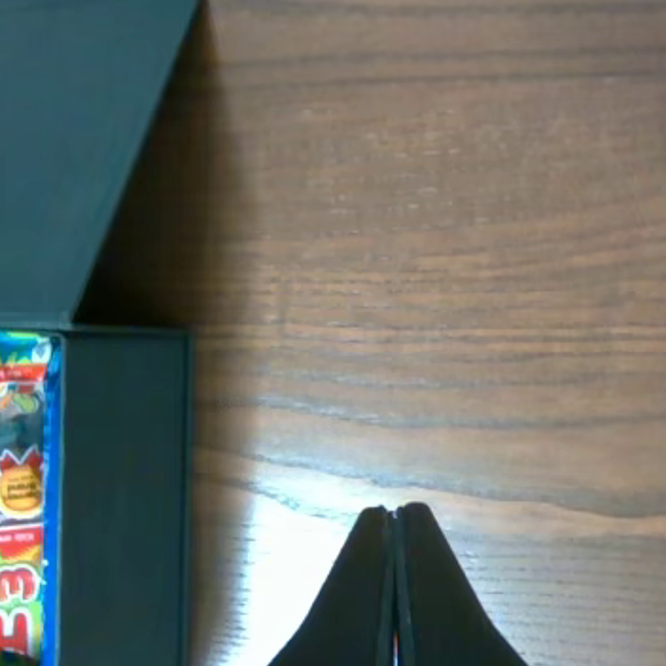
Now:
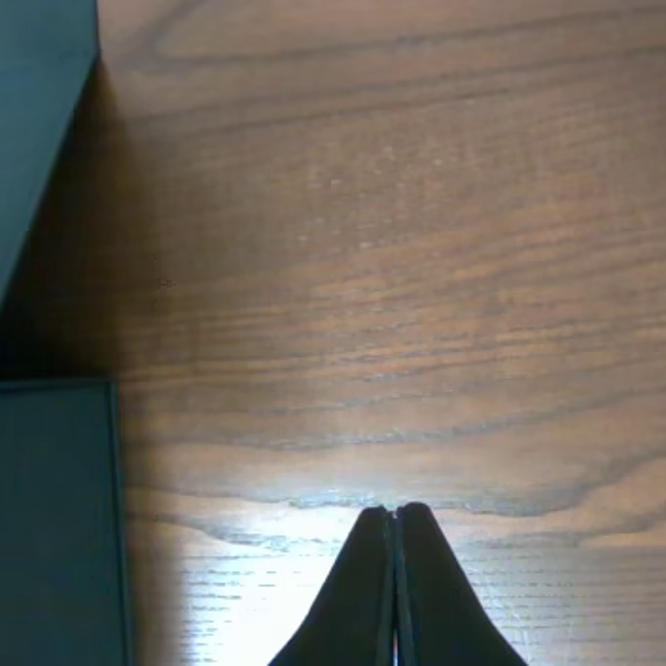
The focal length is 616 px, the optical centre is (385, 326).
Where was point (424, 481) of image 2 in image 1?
[519, 471]
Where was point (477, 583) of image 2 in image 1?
[565, 582]
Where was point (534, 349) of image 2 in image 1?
[652, 346]
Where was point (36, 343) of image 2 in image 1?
[112, 288]
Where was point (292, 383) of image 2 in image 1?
[386, 356]
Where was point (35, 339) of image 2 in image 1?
[110, 284]
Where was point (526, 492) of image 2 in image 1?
[627, 494]
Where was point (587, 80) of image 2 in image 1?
out of view
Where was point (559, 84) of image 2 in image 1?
out of view
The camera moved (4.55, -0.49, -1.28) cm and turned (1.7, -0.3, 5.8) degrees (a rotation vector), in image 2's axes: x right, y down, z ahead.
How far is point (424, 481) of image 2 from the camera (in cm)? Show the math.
Same point in image 1: (519, 471)
Lens distortion: small
Corrected for the turn = (519, 471) rotated by (-1.7, 0.3, -5.8) degrees = (538, 476)
Shift in x = 538 - 424 = 114 px
Pixels from centre = 538 - 385 = 153 px
Depth = (focal length * move right - pixels from centre * move ahead) / shift = (616 * 4.55 - 153 * (-1.28)) / 114 = (2802.8 - (-195.84)) / 114 = 2998.64 / 114 = 26.3 cm
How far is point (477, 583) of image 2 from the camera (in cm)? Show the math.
Same point in image 1: (565, 582)
Lens distortion: small
Corrected for the turn = (565, 582) rotated by (-1.7, 0.3, -5.8) degrees = (597, 584)
Shift in x = 597 - 477 = 120 px
Pixels from centre = 597 - 385 = 212 px
Depth = (focal length * move right - pixels from centre * move ahead) / shift = (616 * 4.55 - 212 * (-1.28)) / 120 = (2802.8 - (-271.36)) / 120 = 3074.16 / 120 = 25.6 cm
